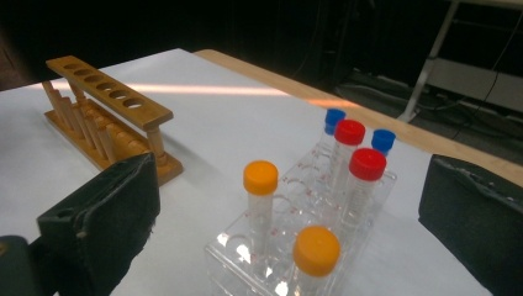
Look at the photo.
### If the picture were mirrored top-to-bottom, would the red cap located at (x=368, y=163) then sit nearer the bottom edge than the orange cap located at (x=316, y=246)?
yes

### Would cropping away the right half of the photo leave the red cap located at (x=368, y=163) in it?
no

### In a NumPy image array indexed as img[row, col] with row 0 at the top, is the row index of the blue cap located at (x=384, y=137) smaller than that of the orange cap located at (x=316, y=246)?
yes

